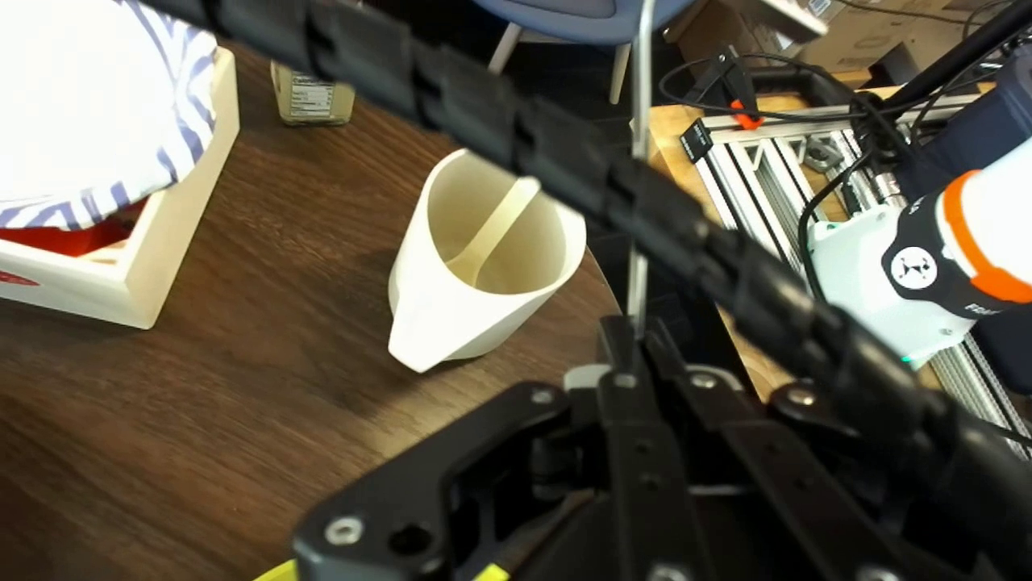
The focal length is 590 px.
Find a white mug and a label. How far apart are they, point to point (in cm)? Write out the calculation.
White mug: pixel (456, 319), depth ~ 25.7 cm
Label: pixel (310, 110), depth ~ 35.6 cm
Difference across the image ~ 15.7 cm
Depth difference = 35.6 - 25.7 = 9.9 cm
Distance = sqrt(difference across the image**2 + depth difference**2) = sqrt(15.7**2 + 9.9**2) = 18.6 cm
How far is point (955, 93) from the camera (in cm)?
77.8
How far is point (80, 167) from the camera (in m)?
0.263
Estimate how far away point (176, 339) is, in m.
0.298
